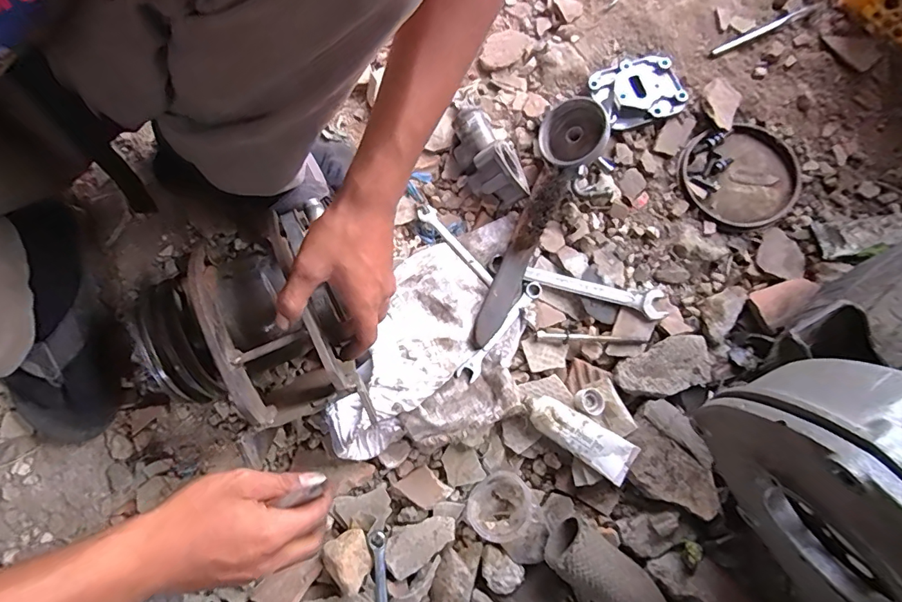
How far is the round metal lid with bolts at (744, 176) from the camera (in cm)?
58.1
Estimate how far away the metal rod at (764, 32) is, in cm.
60.9
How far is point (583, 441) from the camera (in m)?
0.497
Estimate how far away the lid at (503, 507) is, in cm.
50.8
